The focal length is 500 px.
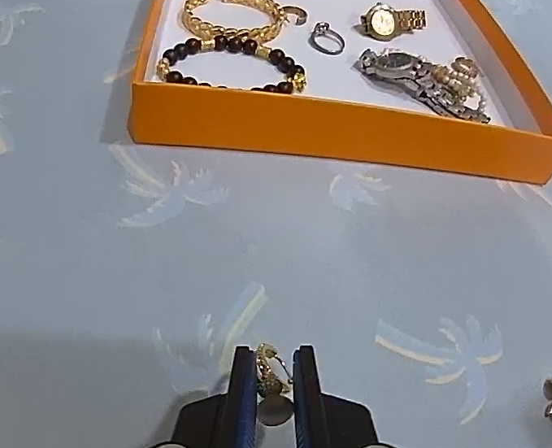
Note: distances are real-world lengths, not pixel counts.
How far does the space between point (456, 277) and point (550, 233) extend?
6.8cm

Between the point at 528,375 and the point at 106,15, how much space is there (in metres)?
0.280

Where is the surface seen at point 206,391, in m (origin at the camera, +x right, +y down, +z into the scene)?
(-0.021, 0.050, 0.142)

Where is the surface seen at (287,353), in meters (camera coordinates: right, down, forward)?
(0.004, 0.041, 0.155)

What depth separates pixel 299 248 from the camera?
0.182 meters

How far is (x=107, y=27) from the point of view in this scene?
0.836 feet

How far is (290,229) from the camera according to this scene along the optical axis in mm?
187

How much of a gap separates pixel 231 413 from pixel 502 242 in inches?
6.23

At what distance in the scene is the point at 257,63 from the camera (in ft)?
0.823

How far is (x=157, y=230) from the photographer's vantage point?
176 mm

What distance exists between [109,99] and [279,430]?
0.528 feet

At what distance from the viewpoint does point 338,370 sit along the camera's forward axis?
0.507 ft

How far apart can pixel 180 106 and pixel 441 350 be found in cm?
13.2

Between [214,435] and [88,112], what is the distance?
6.60 inches

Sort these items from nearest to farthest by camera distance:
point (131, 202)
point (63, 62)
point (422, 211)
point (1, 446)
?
point (1, 446) < point (131, 202) < point (422, 211) < point (63, 62)

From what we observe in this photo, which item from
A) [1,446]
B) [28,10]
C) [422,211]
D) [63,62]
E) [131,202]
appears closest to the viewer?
[1,446]

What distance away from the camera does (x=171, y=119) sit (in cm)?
19.1

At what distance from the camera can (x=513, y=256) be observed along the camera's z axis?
200mm

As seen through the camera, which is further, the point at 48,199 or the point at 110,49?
the point at 110,49

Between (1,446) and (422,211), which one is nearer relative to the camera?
(1,446)

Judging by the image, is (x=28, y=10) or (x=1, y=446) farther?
(x=28, y=10)

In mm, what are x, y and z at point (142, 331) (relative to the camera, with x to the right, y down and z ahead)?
(-42, 34, 151)

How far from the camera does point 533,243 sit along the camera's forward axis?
0.208 m
